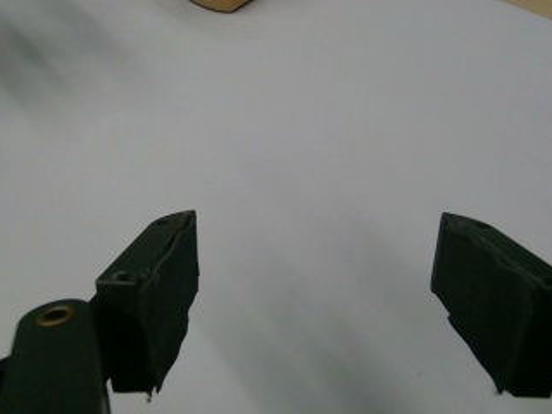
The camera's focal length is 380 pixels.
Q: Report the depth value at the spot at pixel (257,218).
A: 21.8cm
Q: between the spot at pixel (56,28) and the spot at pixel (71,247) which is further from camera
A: The spot at pixel (56,28)
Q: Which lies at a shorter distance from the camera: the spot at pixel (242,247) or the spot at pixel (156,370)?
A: The spot at pixel (156,370)
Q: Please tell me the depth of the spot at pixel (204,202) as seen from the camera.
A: 22.6cm
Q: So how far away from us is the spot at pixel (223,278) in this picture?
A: 19.8cm
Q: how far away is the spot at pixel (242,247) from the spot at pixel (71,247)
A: 9.7cm
